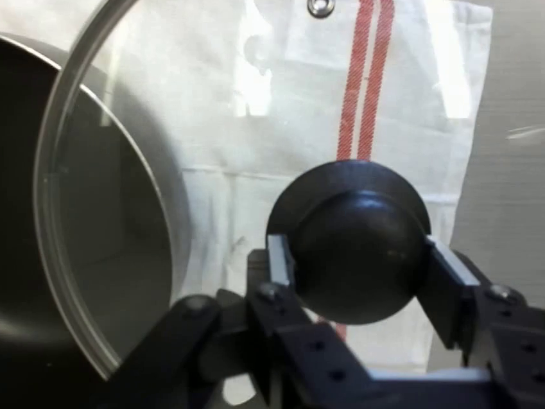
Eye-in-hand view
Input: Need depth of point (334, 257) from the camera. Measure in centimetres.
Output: 15.1 centimetres
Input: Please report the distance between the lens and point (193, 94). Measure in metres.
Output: 0.332 metres
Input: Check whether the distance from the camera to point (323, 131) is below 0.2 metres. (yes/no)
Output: no
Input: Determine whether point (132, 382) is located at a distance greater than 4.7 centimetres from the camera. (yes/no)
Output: yes
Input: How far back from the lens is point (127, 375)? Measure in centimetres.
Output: 9.2 centimetres
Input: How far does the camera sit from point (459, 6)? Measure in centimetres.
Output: 31.7 centimetres
